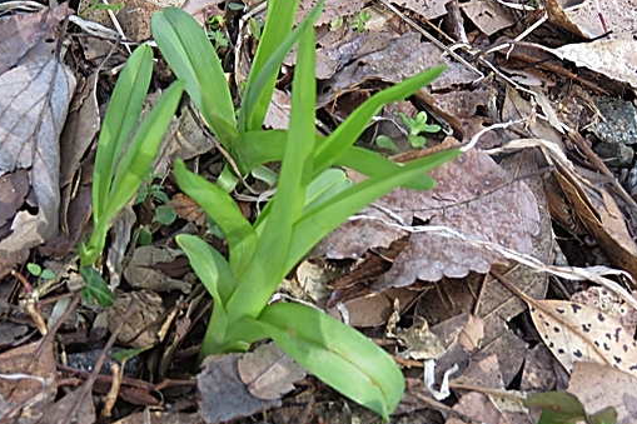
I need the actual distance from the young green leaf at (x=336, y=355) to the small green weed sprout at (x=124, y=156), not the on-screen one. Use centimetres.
That's roughly 10.5 cm.

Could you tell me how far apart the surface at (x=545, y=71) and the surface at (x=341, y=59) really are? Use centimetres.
Around 11.0 cm.

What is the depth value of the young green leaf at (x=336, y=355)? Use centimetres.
About 40.6 cm.

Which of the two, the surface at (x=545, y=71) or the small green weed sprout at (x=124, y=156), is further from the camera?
The surface at (x=545, y=71), by depth.

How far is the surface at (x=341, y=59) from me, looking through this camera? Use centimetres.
I'd say 56.4 cm.

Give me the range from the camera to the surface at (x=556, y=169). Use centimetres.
Close to 53.5 cm.

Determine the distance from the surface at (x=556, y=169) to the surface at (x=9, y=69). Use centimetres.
I'd say 25.2 cm.

